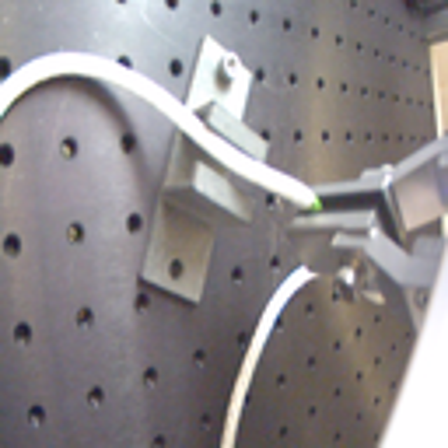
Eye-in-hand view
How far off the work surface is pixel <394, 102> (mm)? 0 mm
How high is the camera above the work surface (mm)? 137 mm
